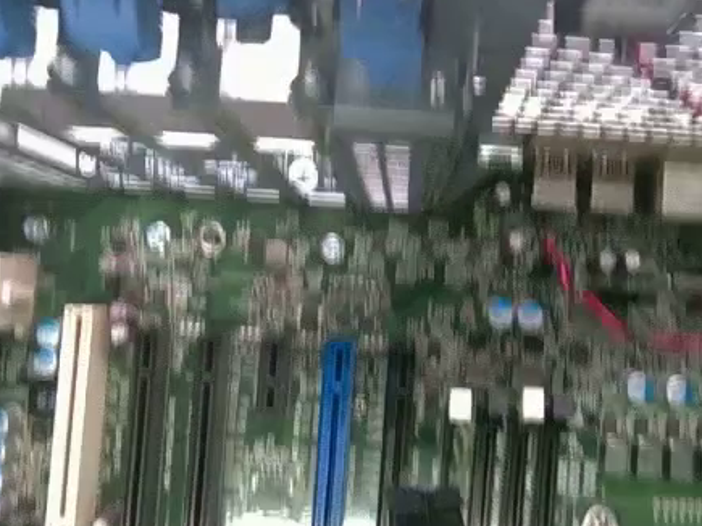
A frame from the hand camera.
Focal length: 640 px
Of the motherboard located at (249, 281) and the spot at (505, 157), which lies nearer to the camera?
the spot at (505, 157)
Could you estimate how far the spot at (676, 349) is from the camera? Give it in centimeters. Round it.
approx. 20 centimeters
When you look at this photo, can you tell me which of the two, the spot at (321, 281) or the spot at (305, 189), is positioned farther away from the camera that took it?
the spot at (321, 281)
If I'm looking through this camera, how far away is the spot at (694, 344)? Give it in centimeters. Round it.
approx. 20 centimeters
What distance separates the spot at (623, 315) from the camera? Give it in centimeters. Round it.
approx. 20 centimeters
